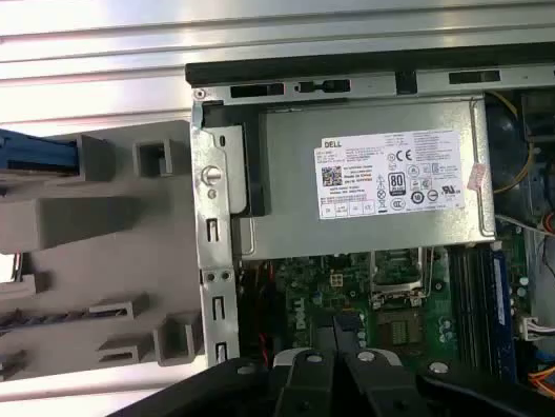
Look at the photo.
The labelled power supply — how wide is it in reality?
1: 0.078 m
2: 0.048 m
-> 1
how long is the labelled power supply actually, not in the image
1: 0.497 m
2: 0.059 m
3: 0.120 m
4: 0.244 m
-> 3
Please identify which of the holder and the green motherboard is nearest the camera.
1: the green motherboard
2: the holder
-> 2
